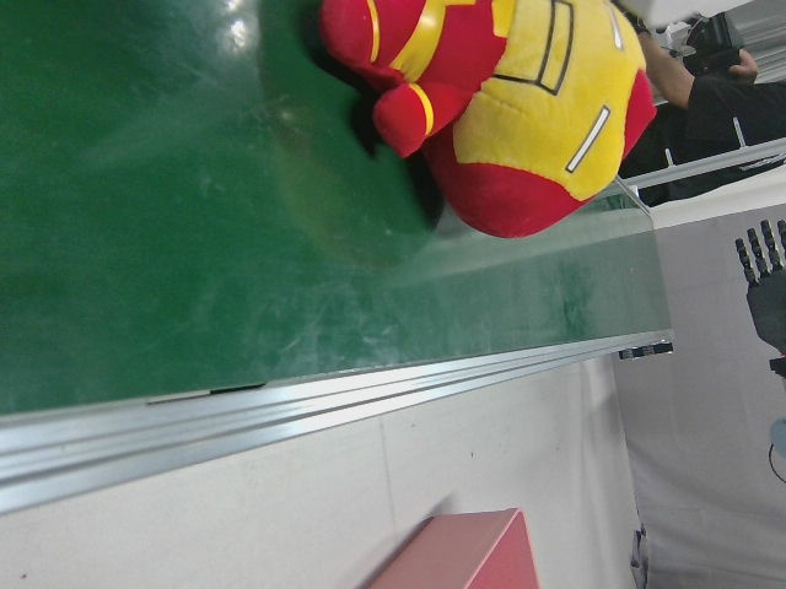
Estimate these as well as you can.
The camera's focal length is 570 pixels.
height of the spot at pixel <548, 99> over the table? Approximately 8.0 centimeters
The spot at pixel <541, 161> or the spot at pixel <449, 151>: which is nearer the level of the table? The spot at pixel <449, 151>
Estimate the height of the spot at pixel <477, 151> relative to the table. Approximately 4.4 centimeters
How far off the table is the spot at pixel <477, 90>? Approximately 5.2 centimeters
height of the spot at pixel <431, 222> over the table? Approximately 0.0 centimeters
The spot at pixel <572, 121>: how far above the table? Approximately 8.7 centimeters
